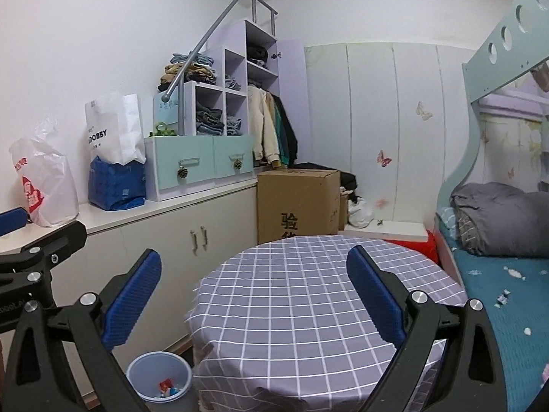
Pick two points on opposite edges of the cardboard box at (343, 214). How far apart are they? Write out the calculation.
Real span: about 24.3 cm
Edge pixels: (343, 230), (344, 195)
Span in the image = sqrt((344 - 343)^2 + (230 - 195)^2) = 35 px
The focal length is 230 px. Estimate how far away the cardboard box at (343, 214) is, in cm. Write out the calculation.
Distance from the camera = focal length * real span / span in the image = 230 * 24.3 / 35 = 159.7 cm
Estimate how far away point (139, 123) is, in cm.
93.0
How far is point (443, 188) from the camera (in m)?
1.37
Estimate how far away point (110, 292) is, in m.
0.07
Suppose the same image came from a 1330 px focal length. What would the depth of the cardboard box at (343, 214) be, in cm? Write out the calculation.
Distance from the camera = focal length * real span / span in the image = 1330 * 24.3 / 35 = 923.4 cm
